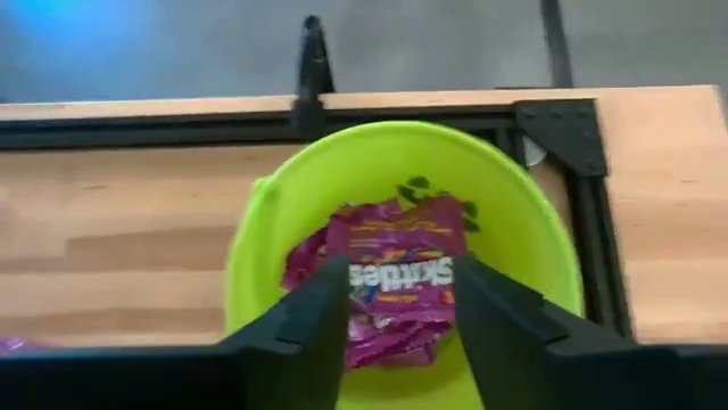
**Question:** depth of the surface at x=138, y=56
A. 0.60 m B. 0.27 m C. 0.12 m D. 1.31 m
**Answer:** D

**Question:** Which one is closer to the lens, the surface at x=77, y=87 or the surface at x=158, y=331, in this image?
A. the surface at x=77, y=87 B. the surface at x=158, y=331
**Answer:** B

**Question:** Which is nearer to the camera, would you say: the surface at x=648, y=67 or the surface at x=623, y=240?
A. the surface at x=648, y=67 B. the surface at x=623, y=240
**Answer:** B

